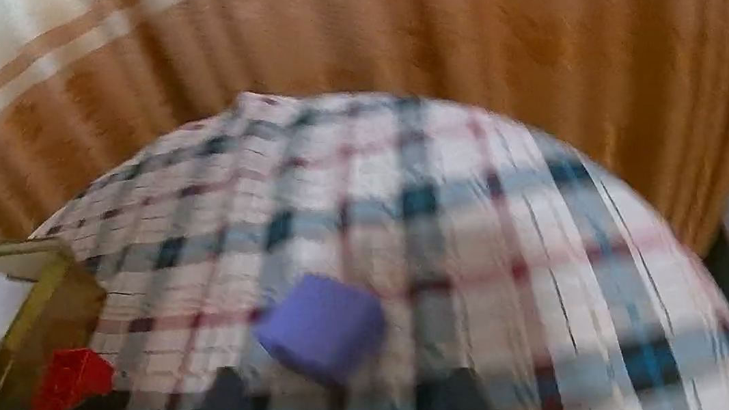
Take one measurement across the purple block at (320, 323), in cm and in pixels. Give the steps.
Real size ≈ 4.2 cm
Edges: (288, 294), (362, 361)
Size in pixels = √((362 − 288)² + (361 − 294)²) = 100 px
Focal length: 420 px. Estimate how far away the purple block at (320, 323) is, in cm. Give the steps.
Distance from the camera = focal length × real size ÷ size in pixels = 420 × 4.2 ÷ 100 = 17.6 cm
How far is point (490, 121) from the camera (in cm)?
23.6
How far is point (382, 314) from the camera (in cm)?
16.7
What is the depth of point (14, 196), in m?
0.660
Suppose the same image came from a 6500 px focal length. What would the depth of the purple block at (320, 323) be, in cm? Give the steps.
Distance from the camera = focal length × real size ÷ size in pixels = 6500 × 4.2 ÷ 100 = 273.0 cm
